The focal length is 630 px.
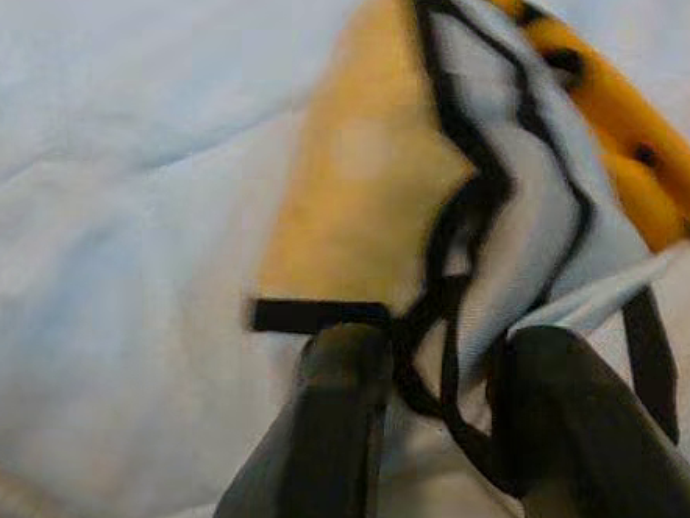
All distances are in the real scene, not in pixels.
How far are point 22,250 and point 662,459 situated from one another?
6.92 inches

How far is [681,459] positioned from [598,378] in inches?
0.59

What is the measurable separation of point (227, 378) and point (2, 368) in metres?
0.072

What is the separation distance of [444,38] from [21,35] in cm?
15.6

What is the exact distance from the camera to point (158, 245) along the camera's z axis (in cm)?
17.2

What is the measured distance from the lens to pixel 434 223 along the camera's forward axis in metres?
0.107

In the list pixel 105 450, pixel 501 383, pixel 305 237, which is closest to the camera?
pixel 501 383

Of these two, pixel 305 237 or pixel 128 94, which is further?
pixel 128 94

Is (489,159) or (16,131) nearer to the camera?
(489,159)

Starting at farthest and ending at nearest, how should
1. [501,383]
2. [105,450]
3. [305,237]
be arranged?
1. [105,450]
2. [305,237]
3. [501,383]

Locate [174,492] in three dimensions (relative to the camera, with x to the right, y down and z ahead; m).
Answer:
(-0.043, 0.059, 0.160)

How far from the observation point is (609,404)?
7.1 cm

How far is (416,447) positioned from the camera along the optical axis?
0.392 ft

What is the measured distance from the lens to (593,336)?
104mm

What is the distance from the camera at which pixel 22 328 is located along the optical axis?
181mm

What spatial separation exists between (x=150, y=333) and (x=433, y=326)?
0.090 metres

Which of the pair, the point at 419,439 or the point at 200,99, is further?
the point at 200,99

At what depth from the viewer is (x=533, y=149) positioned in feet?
0.361

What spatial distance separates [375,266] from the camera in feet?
0.351

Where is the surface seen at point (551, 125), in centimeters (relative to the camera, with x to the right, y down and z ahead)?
(3.8, -2.5, 11.7)

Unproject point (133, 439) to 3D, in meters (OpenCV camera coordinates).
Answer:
(-0.054, 0.046, 0.164)

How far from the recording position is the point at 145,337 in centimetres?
16.6

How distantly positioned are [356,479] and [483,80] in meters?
0.079
